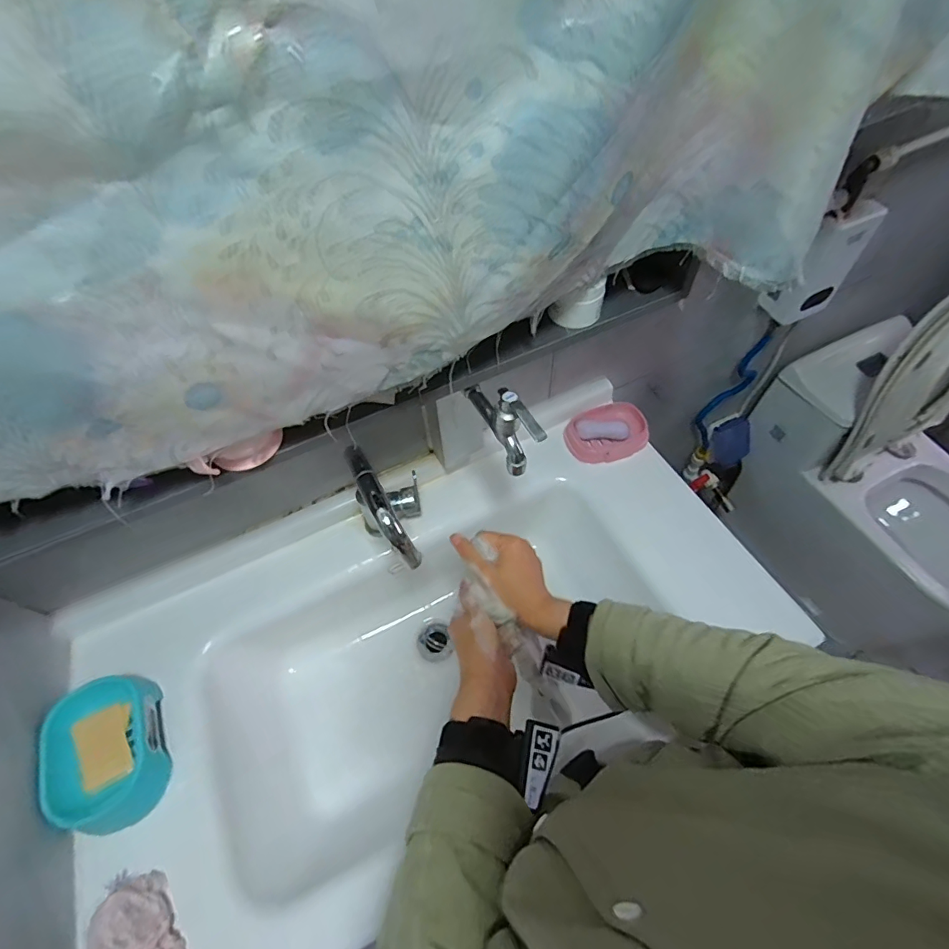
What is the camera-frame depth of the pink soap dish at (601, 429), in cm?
82.9
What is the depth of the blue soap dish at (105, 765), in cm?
56.6
